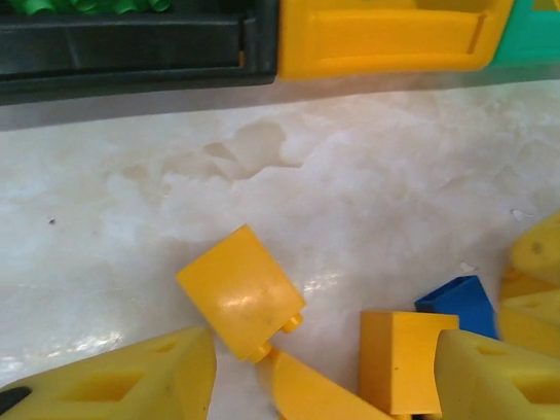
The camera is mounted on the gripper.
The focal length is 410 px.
(1) Which side edge of the image is the blue lego located at (462, 298) not close to, left or right?
Solution: left
(2) If you cut the photo in half but wanted to keep the blue lego located at (462, 298), which half would you throw away, right or left?
Solution: left
